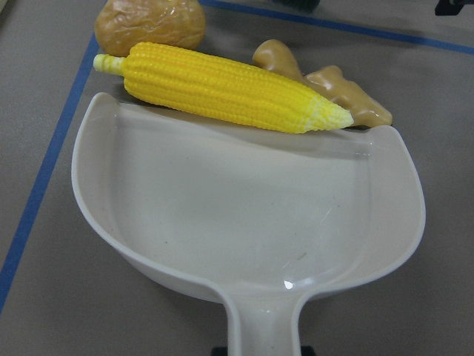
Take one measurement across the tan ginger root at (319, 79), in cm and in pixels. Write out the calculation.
Real size ≈ 13.0 cm
Endpoints: (261, 44), (390, 124)
Apparent size = √((390 − 261)² + (124 − 44)²) = 152 px
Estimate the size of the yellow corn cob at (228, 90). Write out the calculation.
Real size ≈ 20.6 cm
Endpoints: (95, 58), (352, 120)
Apparent size = √((352 − 95)² + (120 − 58)²) = 264 px
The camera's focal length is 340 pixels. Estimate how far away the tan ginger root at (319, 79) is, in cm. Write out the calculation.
Distance from the camera = focal length × real size / apparent size = 340 × 13.0 / 152 = 29.1 cm
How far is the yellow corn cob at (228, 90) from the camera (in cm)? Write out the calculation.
Distance from the camera = focal length × real size / apparent size = 340 × 20.6 / 264 = 26.5 cm
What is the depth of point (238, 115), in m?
0.260
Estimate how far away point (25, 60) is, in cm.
30.5
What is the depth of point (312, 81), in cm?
29.2
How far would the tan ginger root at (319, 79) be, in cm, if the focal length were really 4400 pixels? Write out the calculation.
Distance from the camera = focal length × real size / apparent size = 4400 × 13.0 / 152 = 376.3 cm
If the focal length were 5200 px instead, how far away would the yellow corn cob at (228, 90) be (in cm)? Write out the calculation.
Distance from the camera = focal length × real size / apparent size = 5200 × 20.6 / 264 = 405.8 cm
